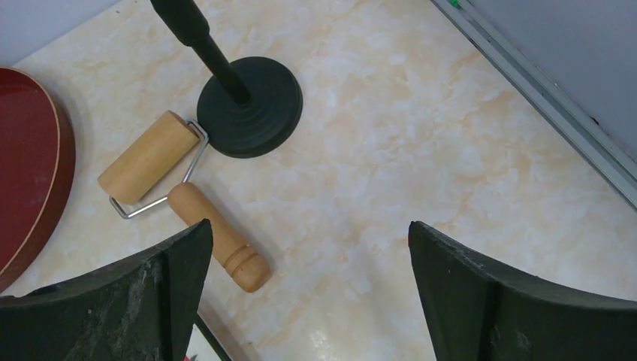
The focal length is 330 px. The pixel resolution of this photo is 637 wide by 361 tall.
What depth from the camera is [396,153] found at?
0.29 meters

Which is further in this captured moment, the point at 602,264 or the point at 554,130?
the point at 554,130

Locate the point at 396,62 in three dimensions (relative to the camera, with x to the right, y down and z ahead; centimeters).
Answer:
(7.8, -12.0, 32.3)

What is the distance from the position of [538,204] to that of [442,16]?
207 mm

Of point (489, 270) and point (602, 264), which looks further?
point (602, 264)

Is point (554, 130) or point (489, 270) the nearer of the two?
point (489, 270)

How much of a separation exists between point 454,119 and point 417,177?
0.215 ft

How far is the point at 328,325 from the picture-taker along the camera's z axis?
0.860 feet

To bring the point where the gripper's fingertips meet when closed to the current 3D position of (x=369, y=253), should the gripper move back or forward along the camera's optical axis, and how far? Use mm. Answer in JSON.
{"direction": "forward", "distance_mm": 125}

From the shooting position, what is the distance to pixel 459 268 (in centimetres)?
9.7

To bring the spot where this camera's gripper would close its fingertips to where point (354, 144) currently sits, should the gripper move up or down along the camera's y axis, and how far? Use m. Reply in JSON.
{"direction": "up", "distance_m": 0.056}

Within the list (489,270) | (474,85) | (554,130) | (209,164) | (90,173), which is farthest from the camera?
(90,173)

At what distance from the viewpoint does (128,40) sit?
40.2 centimetres

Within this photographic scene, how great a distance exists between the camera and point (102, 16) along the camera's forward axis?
0.42m

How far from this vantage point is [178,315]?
111mm

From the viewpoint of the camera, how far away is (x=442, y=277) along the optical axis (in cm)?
10.9

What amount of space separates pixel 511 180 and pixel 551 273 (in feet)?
0.25

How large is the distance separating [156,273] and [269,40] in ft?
1.06

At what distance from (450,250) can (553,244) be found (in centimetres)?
20.3

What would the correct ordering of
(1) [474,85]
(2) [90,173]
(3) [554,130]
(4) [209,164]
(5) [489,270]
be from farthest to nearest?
(2) [90,173]
(4) [209,164]
(1) [474,85]
(3) [554,130]
(5) [489,270]

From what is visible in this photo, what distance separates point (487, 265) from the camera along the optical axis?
0.308 feet

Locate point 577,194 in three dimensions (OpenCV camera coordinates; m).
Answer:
(0.207, 0.009, 0.257)

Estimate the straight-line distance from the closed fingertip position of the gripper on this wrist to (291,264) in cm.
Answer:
14.4

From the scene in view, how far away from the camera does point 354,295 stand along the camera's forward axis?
26.6 centimetres

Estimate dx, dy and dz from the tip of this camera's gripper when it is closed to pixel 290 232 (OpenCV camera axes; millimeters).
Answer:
(-21, 24, 142)

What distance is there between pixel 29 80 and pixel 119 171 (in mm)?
212

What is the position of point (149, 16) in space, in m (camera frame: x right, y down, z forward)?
(-0.216, -0.212, 0.409)
